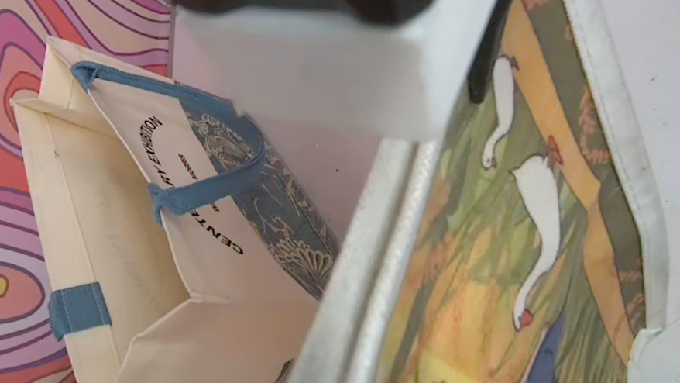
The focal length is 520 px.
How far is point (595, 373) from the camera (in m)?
0.271
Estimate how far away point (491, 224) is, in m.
0.171
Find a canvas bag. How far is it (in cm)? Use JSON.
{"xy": [187, 243], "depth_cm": 34.7}
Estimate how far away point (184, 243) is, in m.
0.343
